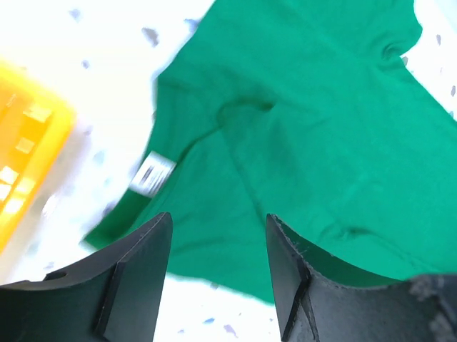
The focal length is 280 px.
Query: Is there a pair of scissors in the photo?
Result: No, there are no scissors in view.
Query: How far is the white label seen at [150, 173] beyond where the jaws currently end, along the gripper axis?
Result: About 3.3 inches along the axis.
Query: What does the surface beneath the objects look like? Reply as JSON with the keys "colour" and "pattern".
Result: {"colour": "white", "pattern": "scattered grey marks"}
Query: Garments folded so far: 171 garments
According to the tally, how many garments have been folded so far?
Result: 171 garments
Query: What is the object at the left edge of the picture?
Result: It is part of a yellow plastic container, such as a bin or basket.
